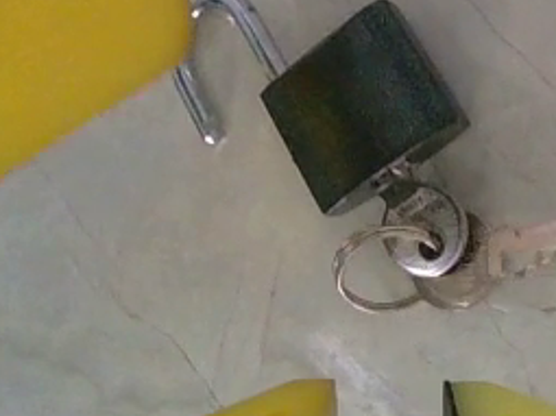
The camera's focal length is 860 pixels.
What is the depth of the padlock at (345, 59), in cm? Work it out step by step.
Actual size ~ 3.1 cm
Edges: (268, 110), (404, 20)
Apparent size = sqrt((404 - 268)**2 + (110 - 20)**2) = 163 px
Distance from the camera = focal length * actual size / apparent size = 860 * 3.1 / 163 = 16.4 cm
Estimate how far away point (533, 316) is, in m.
0.150
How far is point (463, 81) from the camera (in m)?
0.160
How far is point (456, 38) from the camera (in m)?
0.162
